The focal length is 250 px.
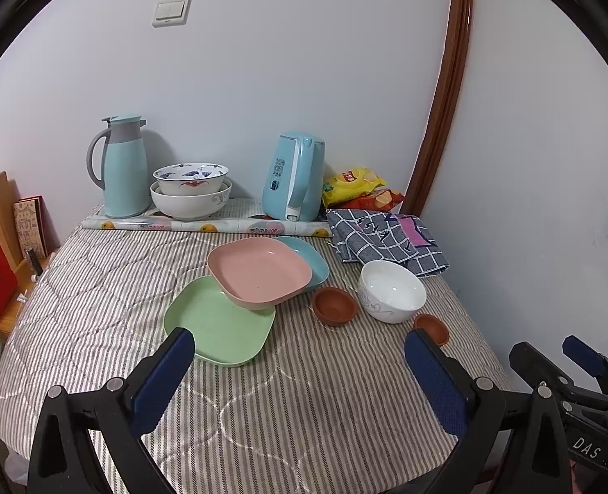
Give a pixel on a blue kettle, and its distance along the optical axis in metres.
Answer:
(294,176), 0.526 metres

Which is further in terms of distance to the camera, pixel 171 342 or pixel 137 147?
pixel 137 147

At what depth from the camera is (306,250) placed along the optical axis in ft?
1.607

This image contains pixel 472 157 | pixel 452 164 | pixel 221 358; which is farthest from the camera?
pixel 452 164

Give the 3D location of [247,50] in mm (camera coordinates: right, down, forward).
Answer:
(-137, -491, 474)

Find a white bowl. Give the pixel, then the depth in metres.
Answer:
[391, 291], 0.434 metres

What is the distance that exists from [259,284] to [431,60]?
2.686 ft

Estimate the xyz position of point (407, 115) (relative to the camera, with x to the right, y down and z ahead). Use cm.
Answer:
(31.9, -41.1, 65.7)

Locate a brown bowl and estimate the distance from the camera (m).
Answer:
(334, 305), 0.398 m

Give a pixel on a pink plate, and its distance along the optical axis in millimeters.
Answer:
(259,275), 388 millimeters

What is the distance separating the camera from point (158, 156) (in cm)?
56.4

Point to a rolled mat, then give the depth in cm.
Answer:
(206, 225), 50.0 cm

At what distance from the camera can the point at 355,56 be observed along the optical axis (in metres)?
0.532

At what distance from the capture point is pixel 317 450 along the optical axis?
0.698 feet

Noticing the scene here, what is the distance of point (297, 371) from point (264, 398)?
5.8cm

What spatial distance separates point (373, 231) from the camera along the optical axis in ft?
1.835

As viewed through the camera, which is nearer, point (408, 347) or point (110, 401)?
point (110, 401)

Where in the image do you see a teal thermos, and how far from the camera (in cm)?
[124,166], 43.7 cm

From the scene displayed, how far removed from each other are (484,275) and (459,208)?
0.209 metres

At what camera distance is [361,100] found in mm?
612

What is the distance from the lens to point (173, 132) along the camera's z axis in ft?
1.779

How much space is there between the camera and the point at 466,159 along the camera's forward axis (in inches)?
23.02

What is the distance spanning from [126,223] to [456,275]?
0.868 m
